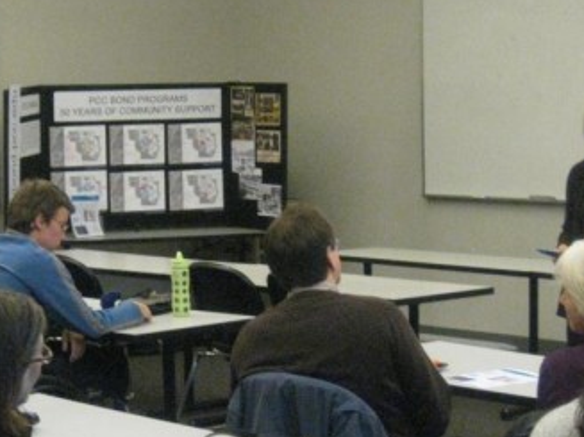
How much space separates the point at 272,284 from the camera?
6.24 metres

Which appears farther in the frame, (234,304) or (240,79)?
(240,79)

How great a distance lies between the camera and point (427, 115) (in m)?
9.16

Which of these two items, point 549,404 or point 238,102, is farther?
point 238,102

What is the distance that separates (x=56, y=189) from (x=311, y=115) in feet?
15.3

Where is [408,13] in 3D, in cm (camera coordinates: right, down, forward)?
(67, -119, 920)

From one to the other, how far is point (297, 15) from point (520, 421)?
6985 millimetres

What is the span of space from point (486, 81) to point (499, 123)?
0.83ft

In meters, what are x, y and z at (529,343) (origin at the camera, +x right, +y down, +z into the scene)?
(1.19, 0.63, 7.89)

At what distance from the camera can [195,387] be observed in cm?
775

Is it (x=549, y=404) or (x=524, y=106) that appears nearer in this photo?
(x=549, y=404)

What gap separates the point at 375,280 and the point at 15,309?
436 centimetres

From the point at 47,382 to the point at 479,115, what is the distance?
14.7ft

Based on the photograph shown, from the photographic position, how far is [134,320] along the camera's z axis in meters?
5.50

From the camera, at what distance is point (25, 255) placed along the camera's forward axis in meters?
5.22

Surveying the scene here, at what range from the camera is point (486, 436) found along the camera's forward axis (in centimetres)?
672

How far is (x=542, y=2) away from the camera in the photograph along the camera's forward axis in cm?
845

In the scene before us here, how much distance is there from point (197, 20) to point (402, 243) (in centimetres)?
204

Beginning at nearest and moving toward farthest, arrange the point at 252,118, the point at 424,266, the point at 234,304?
the point at 234,304 → the point at 424,266 → the point at 252,118

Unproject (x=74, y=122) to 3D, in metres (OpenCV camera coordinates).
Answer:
(-1.25, -0.55, 8.94)

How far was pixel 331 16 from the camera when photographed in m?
9.68

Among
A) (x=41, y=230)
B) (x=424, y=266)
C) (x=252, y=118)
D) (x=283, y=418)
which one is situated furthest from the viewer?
(x=252, y=118)

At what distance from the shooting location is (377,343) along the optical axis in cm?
362
